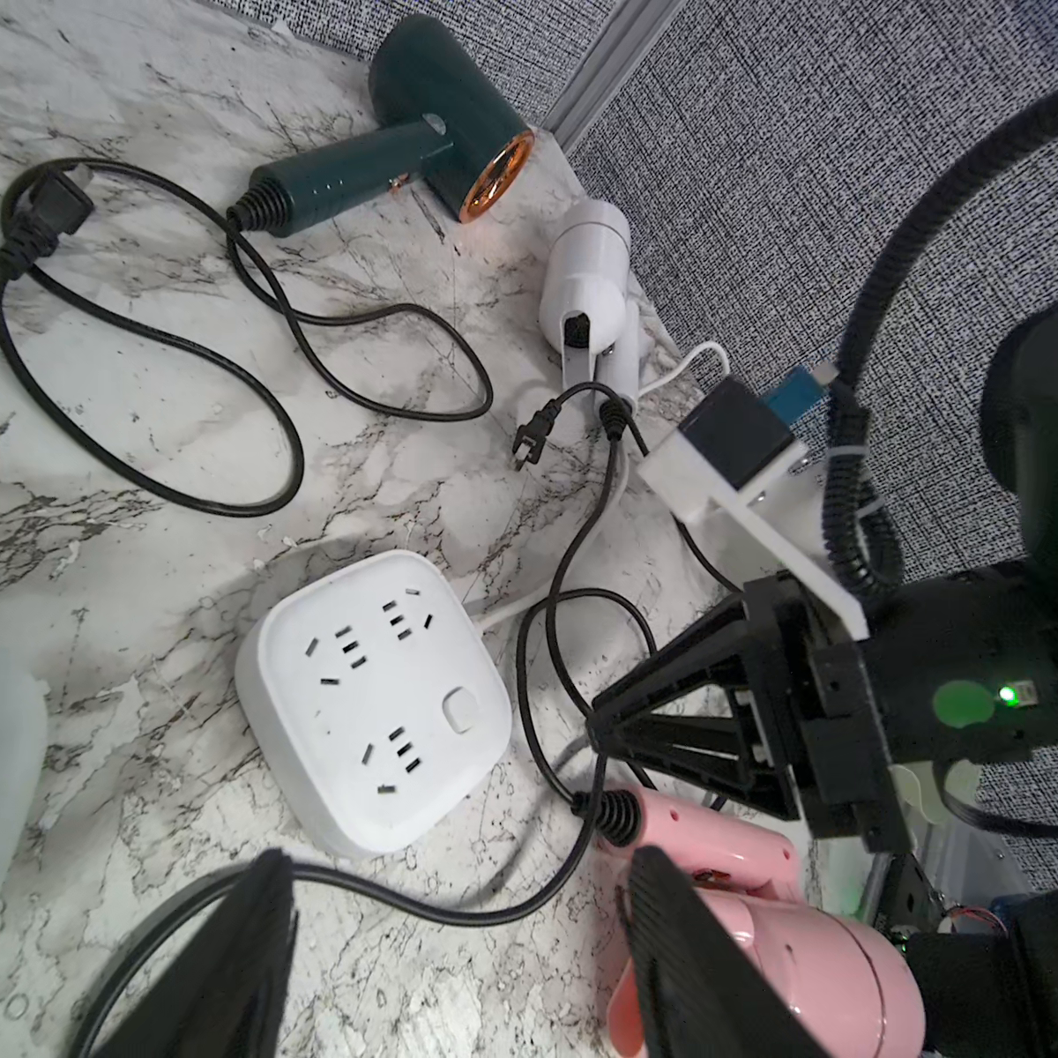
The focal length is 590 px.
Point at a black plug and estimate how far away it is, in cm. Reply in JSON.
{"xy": [530, 435], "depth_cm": 37.2}
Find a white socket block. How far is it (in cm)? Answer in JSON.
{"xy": [371, 685], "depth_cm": 22.2}
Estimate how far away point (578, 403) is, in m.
0.45
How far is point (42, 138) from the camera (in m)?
0.27
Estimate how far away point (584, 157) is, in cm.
69.1
